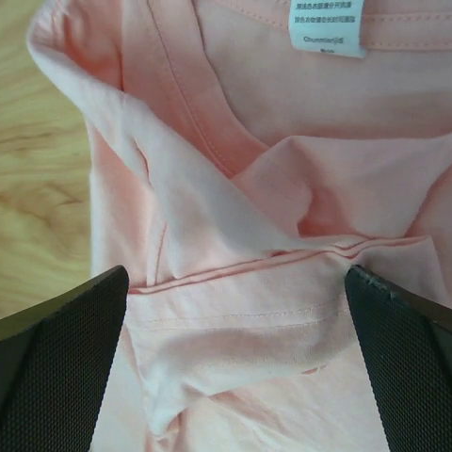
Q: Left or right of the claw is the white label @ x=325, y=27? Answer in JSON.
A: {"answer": "right"}
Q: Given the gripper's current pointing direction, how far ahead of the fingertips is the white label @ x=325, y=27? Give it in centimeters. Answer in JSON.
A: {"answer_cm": 5.1}
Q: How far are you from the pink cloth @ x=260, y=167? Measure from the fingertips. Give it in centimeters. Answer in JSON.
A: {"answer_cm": 4.4}
